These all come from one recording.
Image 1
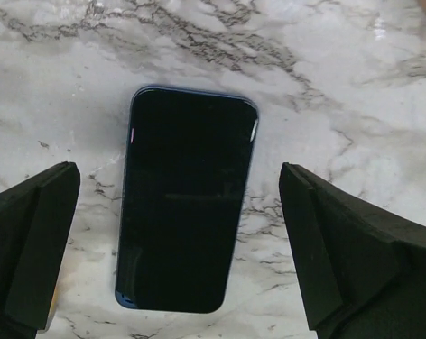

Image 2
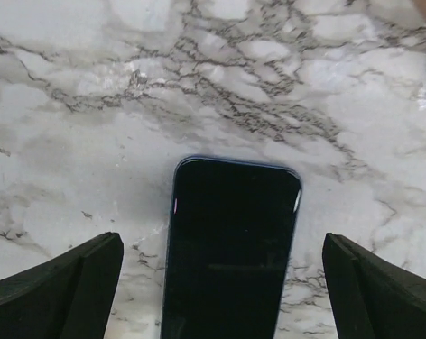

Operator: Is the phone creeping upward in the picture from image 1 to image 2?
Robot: no
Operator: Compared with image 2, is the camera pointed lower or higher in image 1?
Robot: lower
